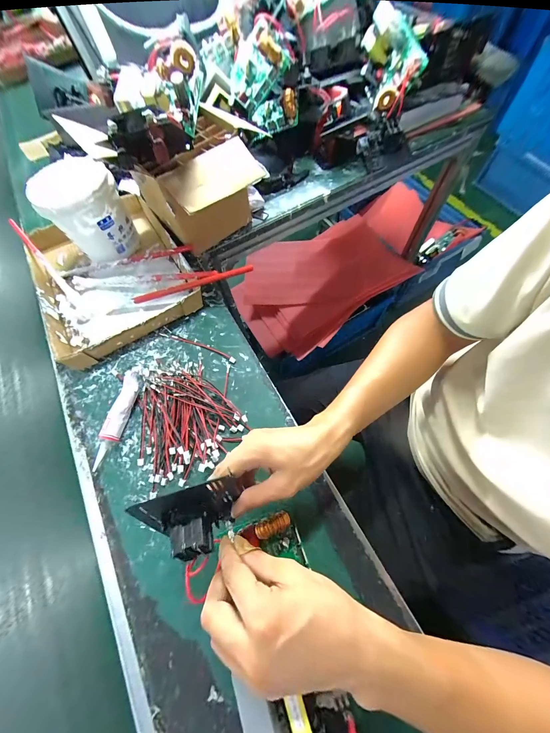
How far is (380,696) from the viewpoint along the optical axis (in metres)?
0.184

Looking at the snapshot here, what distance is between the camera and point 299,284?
3.283 feet

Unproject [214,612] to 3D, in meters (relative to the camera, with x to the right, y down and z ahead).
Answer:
(-0.047, 0.191, 0.202)

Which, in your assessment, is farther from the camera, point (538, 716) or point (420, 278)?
point (420, 278)

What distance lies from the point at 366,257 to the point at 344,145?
0.412 meters

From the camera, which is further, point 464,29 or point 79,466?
point 464,29

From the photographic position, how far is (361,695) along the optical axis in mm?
185

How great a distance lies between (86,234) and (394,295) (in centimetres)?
101.1

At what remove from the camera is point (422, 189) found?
1.354 meters

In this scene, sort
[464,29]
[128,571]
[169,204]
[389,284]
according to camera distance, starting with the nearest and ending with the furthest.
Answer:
1. [128,571]
2. [169,204]
3. [464,29]
4. [389,284]

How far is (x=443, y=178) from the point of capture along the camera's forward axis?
26.78 inches

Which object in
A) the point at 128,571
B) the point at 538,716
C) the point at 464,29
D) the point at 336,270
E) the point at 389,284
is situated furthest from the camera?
the point at 336,270

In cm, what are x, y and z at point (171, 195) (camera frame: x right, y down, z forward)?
(-14.5, -24.1, 36.8)

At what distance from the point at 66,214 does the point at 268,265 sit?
0.683 m

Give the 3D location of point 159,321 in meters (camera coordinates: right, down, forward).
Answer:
(-0.186, -0.073, 0.421)

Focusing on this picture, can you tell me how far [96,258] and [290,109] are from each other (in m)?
0.525

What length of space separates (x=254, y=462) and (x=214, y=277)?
0.978ft

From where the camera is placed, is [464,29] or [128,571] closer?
[128,571]

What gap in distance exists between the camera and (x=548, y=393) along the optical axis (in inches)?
9.03

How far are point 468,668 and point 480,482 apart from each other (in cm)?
18.1

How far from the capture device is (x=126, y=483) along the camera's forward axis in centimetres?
34.3

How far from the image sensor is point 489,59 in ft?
1.546

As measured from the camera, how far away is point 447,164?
2.071ft
